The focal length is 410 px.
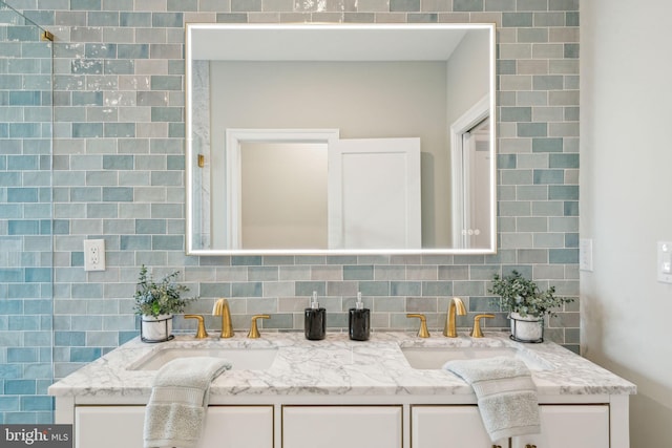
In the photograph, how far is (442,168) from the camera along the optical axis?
1.73m

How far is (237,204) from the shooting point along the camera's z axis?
5.67 feet

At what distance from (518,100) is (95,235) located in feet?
6.06

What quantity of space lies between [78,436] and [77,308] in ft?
2.25

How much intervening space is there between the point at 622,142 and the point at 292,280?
1318 mm

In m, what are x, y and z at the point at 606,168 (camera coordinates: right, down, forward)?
(1.00, -0.21, 1.52)

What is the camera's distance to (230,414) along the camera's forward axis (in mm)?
1153

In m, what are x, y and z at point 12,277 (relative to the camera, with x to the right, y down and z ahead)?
(-1.32, 0.22, 1.68)

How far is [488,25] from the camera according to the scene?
1699mm

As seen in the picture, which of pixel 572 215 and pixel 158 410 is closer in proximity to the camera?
pixel 158 410

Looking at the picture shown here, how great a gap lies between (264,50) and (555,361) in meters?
1.60

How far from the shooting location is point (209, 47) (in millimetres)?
1721

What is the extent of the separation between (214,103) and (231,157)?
9.5 inches

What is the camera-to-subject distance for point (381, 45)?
1.72 m

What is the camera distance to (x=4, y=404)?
1.66 m

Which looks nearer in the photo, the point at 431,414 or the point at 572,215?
the point at 431,414

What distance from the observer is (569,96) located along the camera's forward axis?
5.59 ft

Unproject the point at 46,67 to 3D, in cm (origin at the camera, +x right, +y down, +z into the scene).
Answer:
(-120, -65, 171)

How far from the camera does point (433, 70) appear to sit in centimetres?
173

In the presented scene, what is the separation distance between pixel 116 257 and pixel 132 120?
58 centimetres

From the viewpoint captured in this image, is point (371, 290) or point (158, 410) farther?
point (371, 290)
